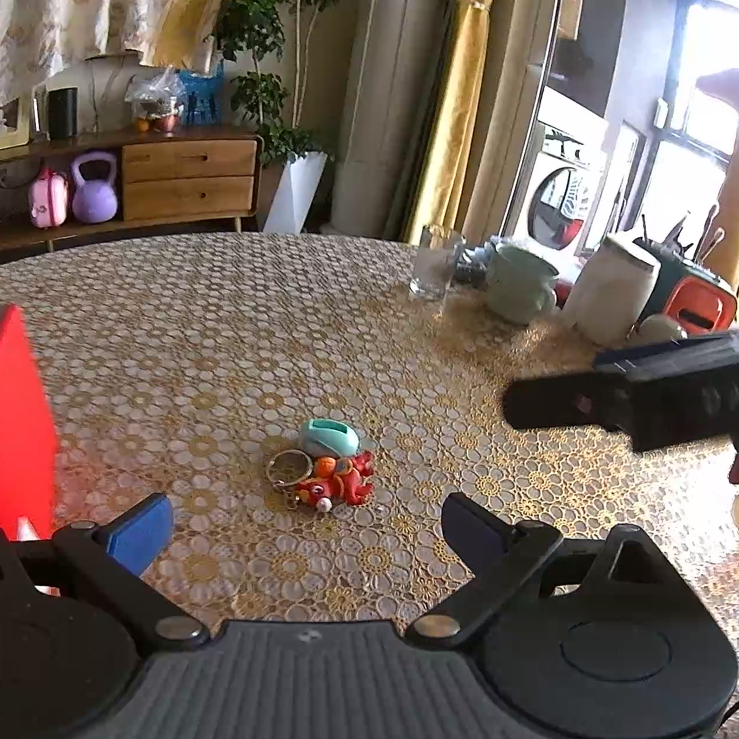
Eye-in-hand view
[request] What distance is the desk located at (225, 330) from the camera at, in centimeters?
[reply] 39.2 centimeters
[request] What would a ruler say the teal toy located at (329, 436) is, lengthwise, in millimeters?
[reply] 39 millimeters
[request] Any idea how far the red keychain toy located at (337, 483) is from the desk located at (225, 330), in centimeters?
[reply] 19.5 centimeters
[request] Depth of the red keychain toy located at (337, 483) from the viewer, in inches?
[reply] 10.3 inches
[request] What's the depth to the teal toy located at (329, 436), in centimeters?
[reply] 27.6 centimeters
